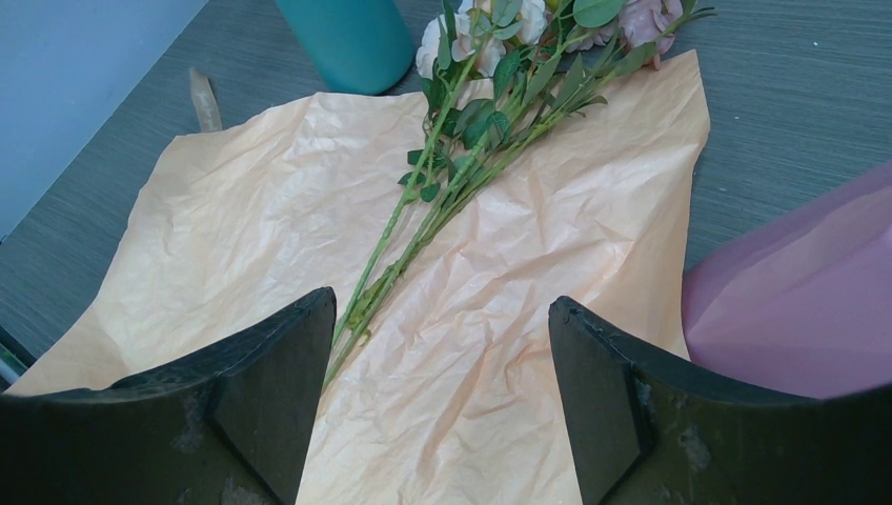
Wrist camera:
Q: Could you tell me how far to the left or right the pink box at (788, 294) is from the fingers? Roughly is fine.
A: Looks like 11 cm right.
